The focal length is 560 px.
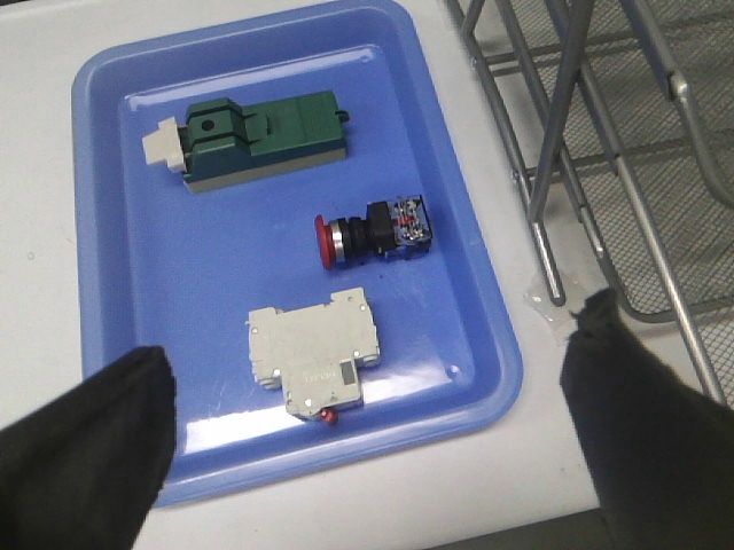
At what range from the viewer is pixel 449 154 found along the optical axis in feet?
1.294

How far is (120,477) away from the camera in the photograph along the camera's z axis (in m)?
0.081

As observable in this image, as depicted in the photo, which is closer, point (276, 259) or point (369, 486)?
point (369, 486)

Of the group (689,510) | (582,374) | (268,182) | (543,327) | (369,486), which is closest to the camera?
(689,510)

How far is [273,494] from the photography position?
34.0 cm

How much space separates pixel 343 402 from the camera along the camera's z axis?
323mm

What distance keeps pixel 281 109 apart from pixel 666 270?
0.274 metres

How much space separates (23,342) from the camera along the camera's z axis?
1.273 ft

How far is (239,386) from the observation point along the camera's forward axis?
1.199ft

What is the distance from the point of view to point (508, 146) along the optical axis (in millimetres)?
407

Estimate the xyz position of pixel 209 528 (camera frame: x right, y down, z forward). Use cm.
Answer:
(-9.4, 16.5, 33.5)

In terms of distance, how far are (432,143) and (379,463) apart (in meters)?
0.216

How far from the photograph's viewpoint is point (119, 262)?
1.288 feet

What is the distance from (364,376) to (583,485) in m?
0.145

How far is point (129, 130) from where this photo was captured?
1.454 feet

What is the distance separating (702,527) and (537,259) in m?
0.338

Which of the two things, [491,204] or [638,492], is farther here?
[491,204]

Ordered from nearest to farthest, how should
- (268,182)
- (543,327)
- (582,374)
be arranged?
(582,374) < (543,327) < (268,182)

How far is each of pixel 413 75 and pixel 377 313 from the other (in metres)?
0.180

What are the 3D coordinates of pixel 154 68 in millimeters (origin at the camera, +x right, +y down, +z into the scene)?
(-166, -141, 442)

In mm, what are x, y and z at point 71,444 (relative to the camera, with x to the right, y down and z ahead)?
(-37, 24, 70)

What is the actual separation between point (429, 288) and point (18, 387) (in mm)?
282

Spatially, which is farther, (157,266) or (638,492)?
(157,266)
